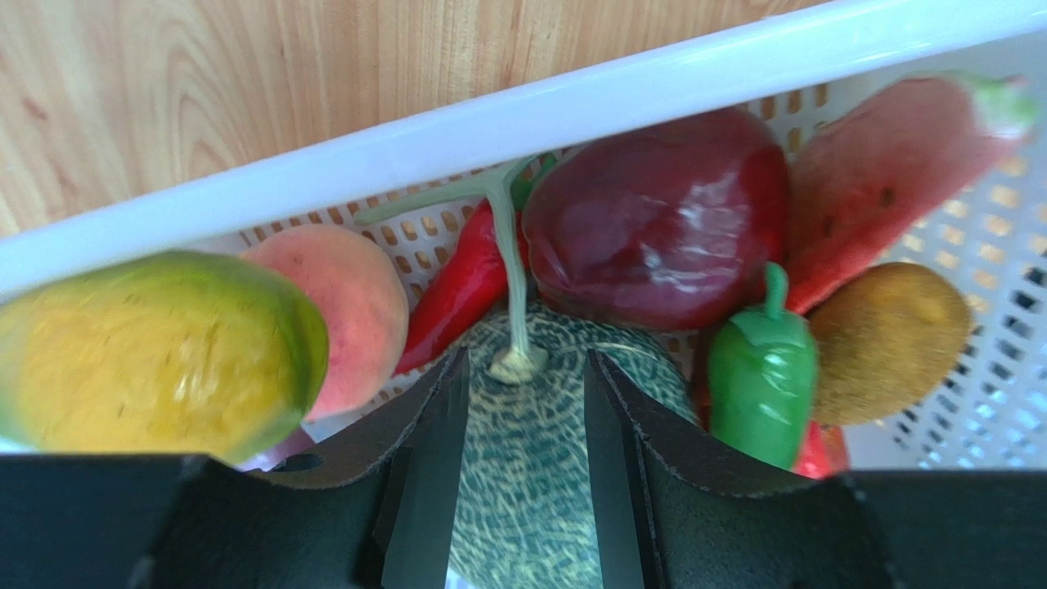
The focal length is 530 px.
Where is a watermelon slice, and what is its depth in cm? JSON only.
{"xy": [921, 140], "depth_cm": 12.5}
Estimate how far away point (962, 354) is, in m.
0.192
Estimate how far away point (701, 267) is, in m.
0.157
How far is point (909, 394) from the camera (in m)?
0.174
